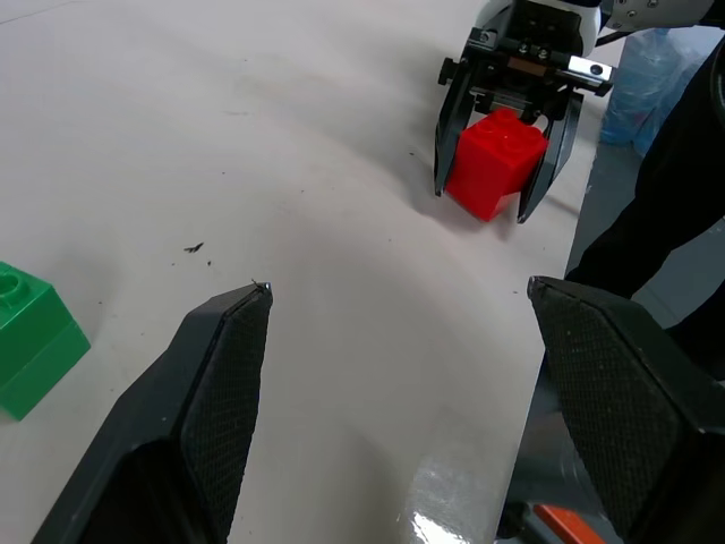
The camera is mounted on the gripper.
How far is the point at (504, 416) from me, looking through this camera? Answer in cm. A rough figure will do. The point at (504, 416) has a depth from the camera of 18 cm.
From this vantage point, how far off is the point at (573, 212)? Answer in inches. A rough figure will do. The range from the camera to the point at (573, 212) is 11 in.
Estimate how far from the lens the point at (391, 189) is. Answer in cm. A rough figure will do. The camera is separated from the point at (391, 189) by 26 cm.
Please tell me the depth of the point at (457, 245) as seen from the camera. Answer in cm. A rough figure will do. Seen from the camera, the point at (457, 245) lies at a depth of 24 cm.
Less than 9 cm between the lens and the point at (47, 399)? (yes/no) no
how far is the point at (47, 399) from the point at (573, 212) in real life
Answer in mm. From the point at (573, 212) to the point at (47, 399) it is 281 mm.
